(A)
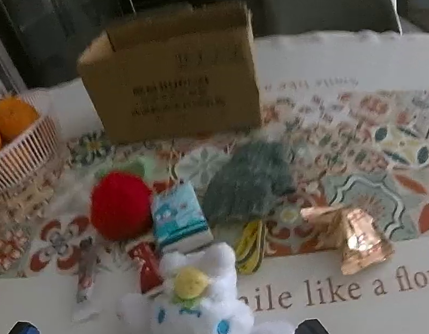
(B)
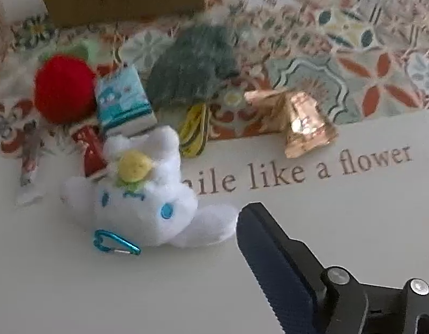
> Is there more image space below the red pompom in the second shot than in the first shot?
yes
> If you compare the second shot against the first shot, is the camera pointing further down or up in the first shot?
up
